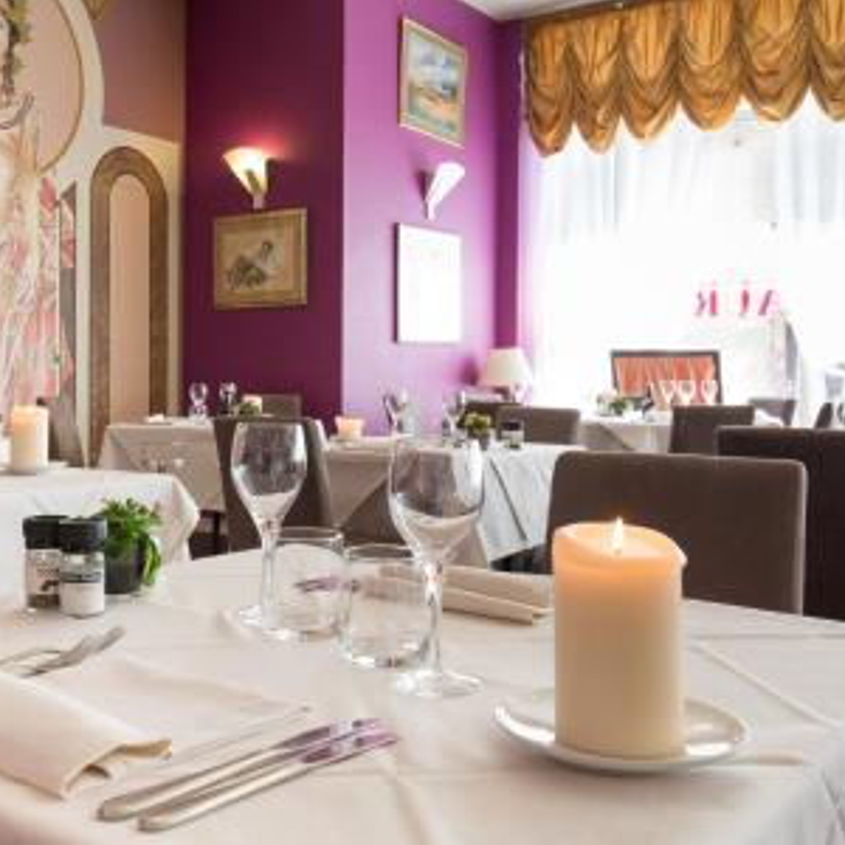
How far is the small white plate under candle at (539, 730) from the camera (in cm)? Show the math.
Endpoints: (495, 720), (747, 734)
Physical size: about 18.2 cm
Apparent size = sqrt((747 - 495)^2 + (734 - 720)^2) = 252 px
Focal length: about 1040 px
Distance = focal length * physical size / apparent size = 1040 * 18.2 / 252 = 75.1 cm
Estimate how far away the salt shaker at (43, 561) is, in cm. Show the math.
Endpoints: (43, 514), (39, 609)
Physical size: about 10.7 cm
Apparent size = sqrt((43 - 39)^2 + (609 - 514)^2) = 95 px
Distance = focal length * physical size / apparent size = 1040 * 10.7 / 95 = 117.1 cm
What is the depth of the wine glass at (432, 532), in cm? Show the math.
Endpoints: (437, 435), (437, 698)
Physical size: about 23.1 cm
Apparent size = 698 - 435 = 263 px
Distance = focal length * physical size / apparent size = 1040 * 23.1 / 263 = 91.3 cm
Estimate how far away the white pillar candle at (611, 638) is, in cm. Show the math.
Endpoints: (619, 519), (619, 757)
Physical size: about 16.2 cm
Apparent size = 757 - 519 = 238 px
Distance = focal length * physical size / apparent size = 1040 * 16.2 / 238 = 70.8 cm
